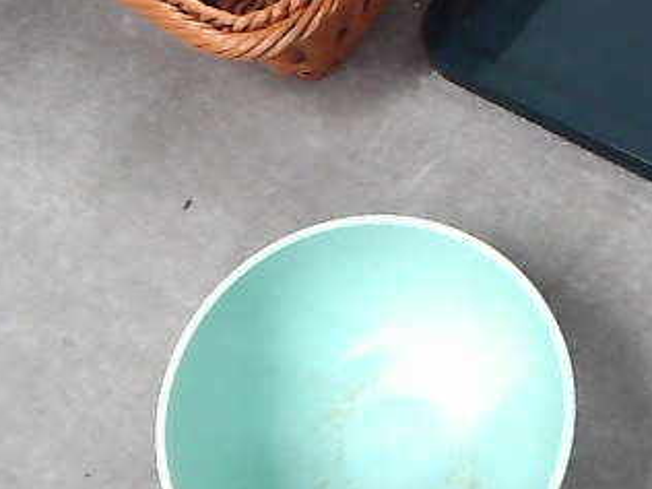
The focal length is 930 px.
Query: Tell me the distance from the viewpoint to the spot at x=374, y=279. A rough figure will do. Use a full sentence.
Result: The spot at x=374, y=279 sits 12 in from the camera.
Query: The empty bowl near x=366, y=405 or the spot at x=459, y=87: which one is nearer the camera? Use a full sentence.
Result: The nearer to the camera, of the empty bowl near x=366, y=405 and the spot at x=459, y=87, is the empty bowl near x=366, y=405.
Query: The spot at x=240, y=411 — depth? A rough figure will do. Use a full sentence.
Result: Relative to the camera, the spot at x=240, y=411 sits at a depth of 12 in.
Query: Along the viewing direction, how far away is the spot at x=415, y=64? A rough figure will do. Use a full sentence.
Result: The estimated depth of the spot at x=415, y=64 from the camera is 15 in.
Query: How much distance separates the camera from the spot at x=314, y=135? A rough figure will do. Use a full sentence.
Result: The camera sees the spot at x=314, y=135 at a depth of 15 in.
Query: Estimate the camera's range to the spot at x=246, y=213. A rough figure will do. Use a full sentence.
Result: The spot at x=246, y=213 has a depth from the camera of 14 in.
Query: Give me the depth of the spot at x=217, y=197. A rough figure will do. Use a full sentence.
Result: In this image, the depth of the spot at x=217, y=197 is roughly 15 in.
